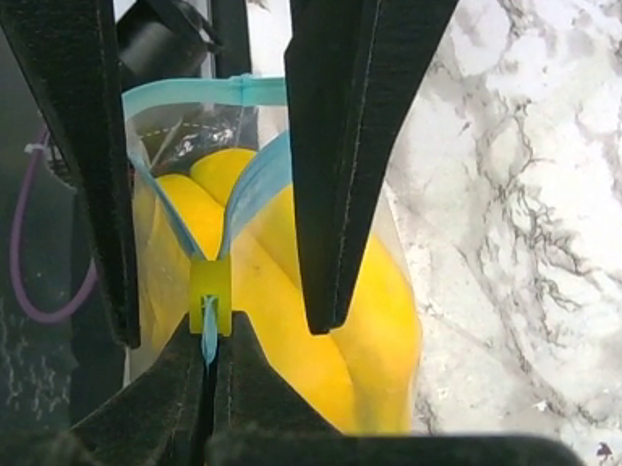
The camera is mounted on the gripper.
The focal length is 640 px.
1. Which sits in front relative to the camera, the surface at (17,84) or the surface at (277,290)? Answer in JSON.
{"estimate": "surface at (277,290)"}
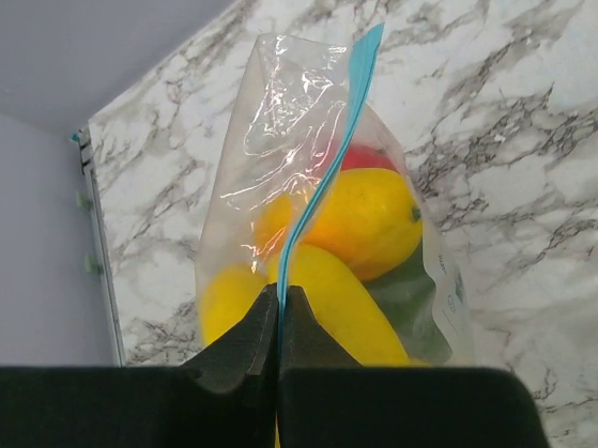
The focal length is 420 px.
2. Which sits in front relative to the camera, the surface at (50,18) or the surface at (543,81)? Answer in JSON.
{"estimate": "surface at (543,81)"}
